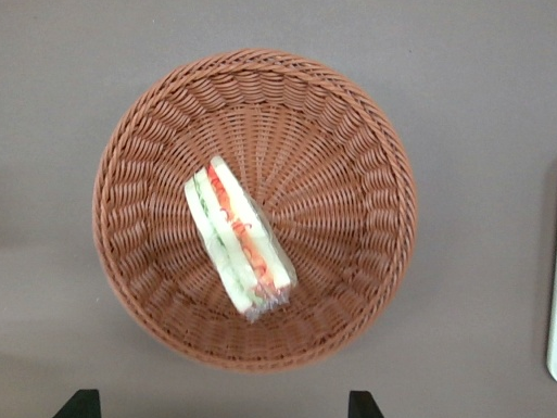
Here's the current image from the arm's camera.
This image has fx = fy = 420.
[request] Planning a pinch grasp on the round reddish-brown basket: how wide is it?
Options: 623 mm | 287 mm
[reply] 287 mm
[request] If I'm looking through this camera, how far away is the sandwich?
Options: 342 mm | 701 mm
[reply] 342 mm
